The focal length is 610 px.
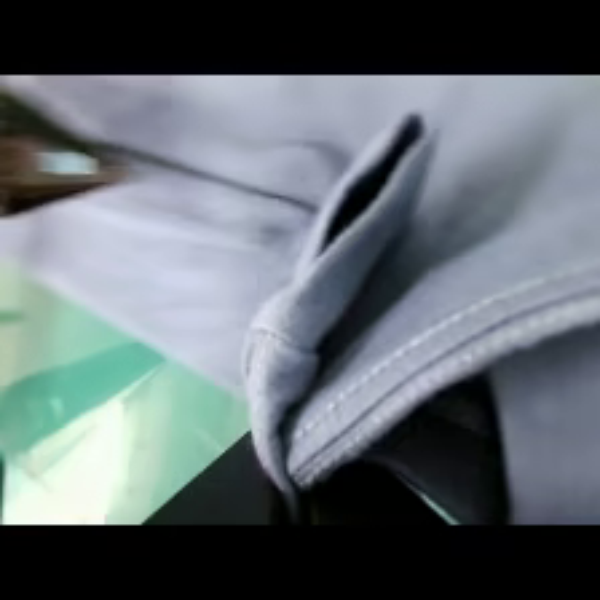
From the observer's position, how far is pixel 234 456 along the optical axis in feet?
0.433

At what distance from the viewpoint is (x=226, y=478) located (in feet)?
0.396
